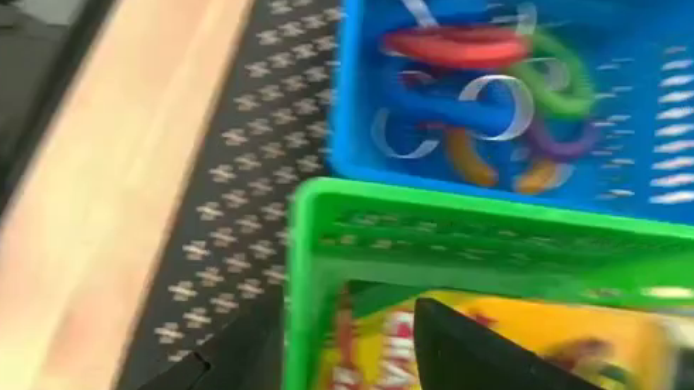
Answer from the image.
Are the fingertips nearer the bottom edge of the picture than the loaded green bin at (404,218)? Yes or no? yes
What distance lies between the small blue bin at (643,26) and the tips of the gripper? 20.5 cm
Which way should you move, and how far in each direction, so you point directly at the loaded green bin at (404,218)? 1.8 cm to the right; 1.0 cm up
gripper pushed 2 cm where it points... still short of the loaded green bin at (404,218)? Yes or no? yes
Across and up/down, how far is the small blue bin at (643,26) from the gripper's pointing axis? 13.9 cm to the right; 7.2 cm up
